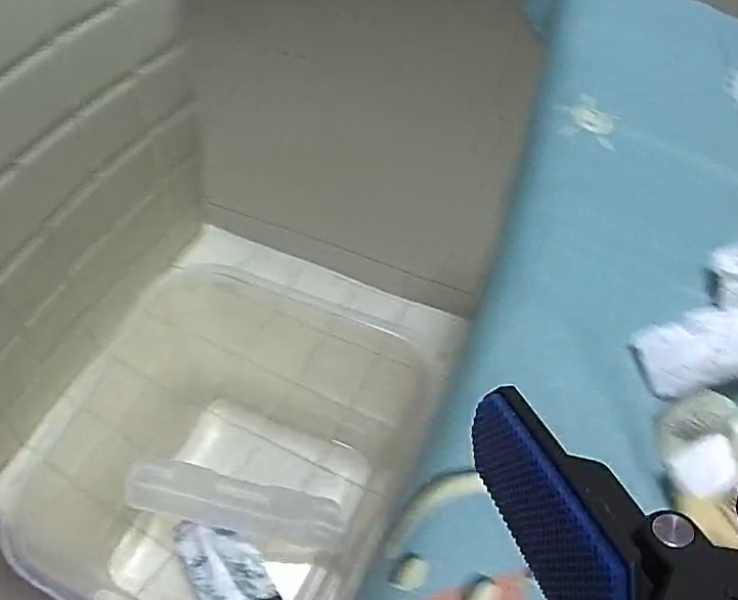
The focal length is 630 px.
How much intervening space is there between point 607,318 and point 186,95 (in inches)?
15.97

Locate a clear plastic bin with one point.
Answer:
[411,361]

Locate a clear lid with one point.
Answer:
[232,489]

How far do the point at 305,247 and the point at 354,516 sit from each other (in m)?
0.851

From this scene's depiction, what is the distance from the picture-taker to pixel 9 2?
314mm

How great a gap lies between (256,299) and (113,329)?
0.213 meters

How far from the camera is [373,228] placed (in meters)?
1.336

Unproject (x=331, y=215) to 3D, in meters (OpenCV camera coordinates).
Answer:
(-0.080, -0.180, 1.344)

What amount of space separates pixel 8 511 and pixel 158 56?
0.362 m

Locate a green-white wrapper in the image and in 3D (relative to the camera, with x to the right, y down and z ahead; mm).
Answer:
(232,587), at (-92, 219, 437)

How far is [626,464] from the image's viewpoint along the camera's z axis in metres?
0.250

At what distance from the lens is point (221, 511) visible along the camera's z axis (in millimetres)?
448

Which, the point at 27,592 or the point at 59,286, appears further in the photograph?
the point at 27,592

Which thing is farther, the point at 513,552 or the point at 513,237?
the point at 513,237

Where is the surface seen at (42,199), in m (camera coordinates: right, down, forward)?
(-0.238, -0.072, 0.415)

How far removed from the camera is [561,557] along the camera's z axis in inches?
3.44

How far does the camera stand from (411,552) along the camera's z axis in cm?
22.9

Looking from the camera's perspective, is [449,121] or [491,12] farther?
[491,12]

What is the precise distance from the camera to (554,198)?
1.108ft

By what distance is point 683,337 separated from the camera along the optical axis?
268 mm
